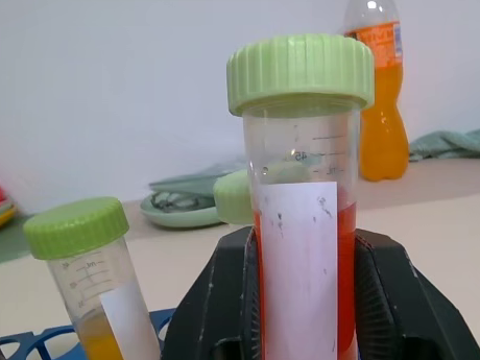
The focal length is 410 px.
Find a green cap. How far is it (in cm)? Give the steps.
Location: (74, 229)
Endpoints: (29, 243), (123, 212)
Span in pixels = sqrt((123 - 29)^2 + (243 - 212)^2) = 99 px
Physical span: about 3.3 cm
Depth = focal length * physical span / span in pixels = 410 * 3.3 / 99 = 13.7 cm
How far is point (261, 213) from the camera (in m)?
0.092
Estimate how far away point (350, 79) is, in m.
0.081
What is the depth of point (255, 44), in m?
0.080
